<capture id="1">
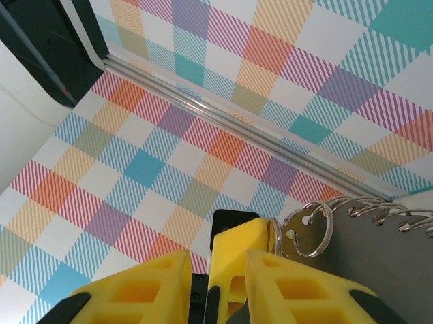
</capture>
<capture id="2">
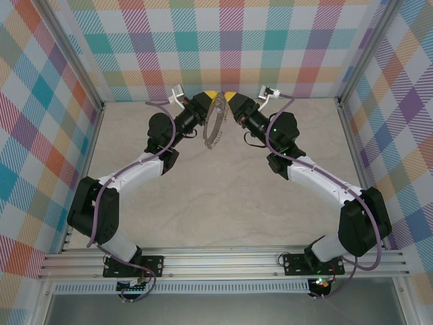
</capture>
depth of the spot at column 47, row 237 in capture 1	67.1 centimeters
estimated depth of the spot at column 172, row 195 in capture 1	73.8 centimeters
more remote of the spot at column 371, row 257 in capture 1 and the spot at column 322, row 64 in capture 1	the spot at column 322, row 64 in capture 1
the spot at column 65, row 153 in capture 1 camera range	74.7 centimeters
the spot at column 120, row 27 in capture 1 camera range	69.5 centimeters
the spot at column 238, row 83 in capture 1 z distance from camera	66.3 centimeters
